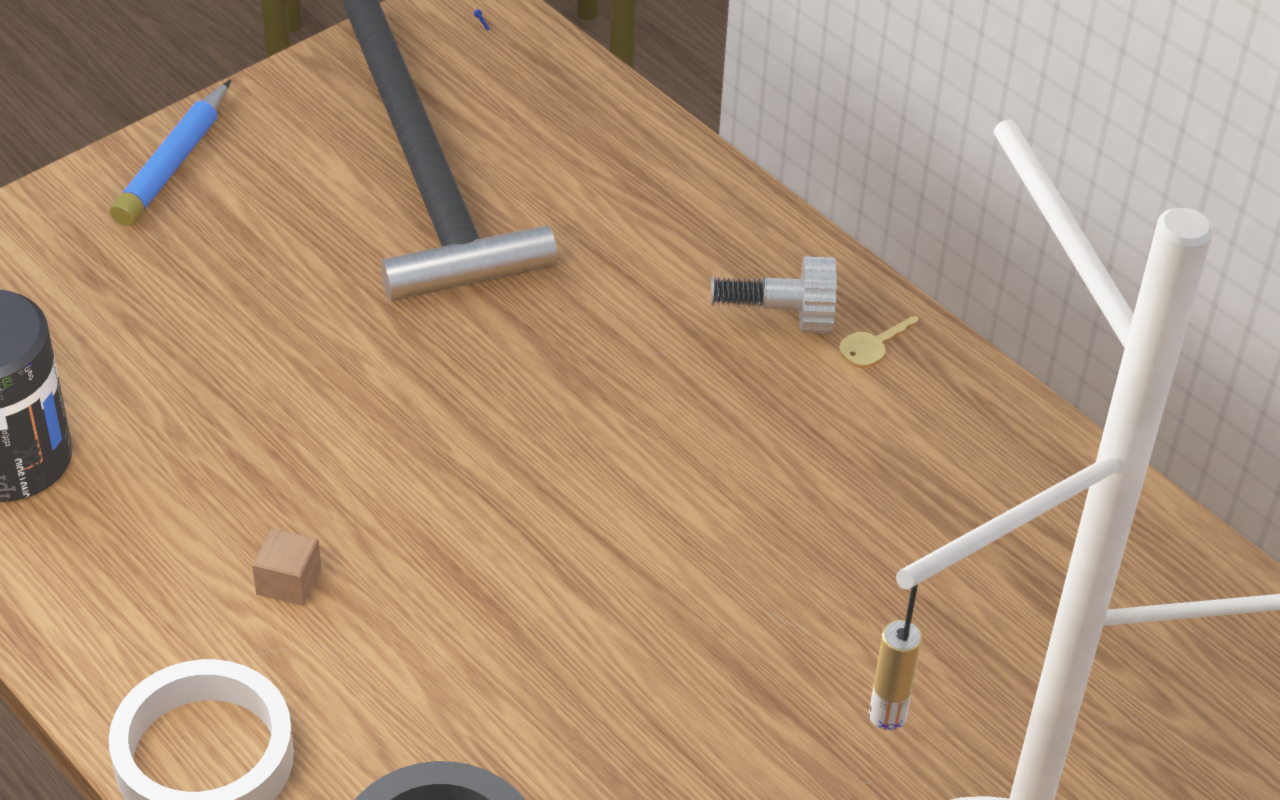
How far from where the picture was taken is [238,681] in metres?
1.335

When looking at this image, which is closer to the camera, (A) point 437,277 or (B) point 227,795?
(B) point 227,795

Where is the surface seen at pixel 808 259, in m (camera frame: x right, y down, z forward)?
(0.105, -0.088, 1.541)

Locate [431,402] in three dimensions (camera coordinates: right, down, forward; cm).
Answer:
(-12.8, 0.2, 151.0)

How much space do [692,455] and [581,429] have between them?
7.0 cm

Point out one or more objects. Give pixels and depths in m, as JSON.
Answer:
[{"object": "battery", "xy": [894, 676], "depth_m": 0.900}, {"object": "hammer", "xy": [436, 184], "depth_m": 1.607}]

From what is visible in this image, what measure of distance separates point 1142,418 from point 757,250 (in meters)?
0.664

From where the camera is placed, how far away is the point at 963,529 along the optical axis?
1455 mm

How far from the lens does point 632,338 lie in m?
1.553

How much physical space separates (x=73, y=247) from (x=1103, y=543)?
81.2cm

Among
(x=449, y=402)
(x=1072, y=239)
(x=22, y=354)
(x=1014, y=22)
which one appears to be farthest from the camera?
(x=1014, y=22)

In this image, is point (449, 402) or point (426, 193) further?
point (426, 193)

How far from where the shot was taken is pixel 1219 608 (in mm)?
1052

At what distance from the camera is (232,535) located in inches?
56.43

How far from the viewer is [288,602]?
1400 mm

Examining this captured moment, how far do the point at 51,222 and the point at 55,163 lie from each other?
0.189 ft

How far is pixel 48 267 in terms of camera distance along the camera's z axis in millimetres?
1578

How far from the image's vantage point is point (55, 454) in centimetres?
143.9
